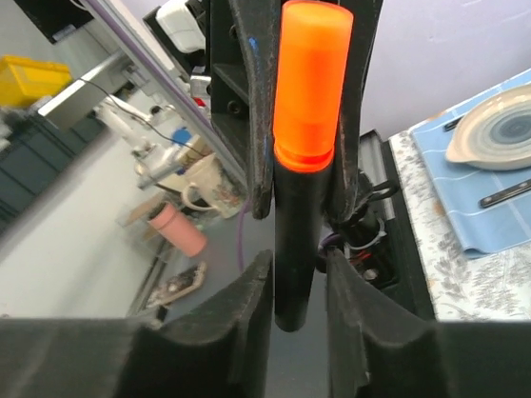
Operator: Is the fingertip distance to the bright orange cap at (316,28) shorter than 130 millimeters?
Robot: Yes.
